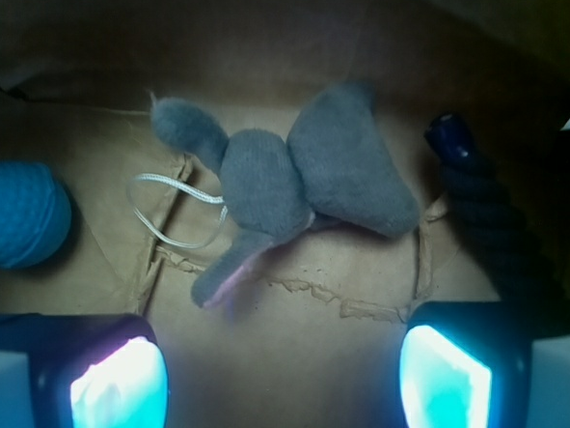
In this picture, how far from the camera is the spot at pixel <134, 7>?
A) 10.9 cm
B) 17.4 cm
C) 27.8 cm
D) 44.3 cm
A
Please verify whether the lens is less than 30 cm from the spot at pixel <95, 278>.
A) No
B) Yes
B
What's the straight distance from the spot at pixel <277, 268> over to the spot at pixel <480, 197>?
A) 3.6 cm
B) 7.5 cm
B
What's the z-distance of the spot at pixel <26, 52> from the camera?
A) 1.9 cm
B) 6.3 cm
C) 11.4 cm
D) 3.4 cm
C
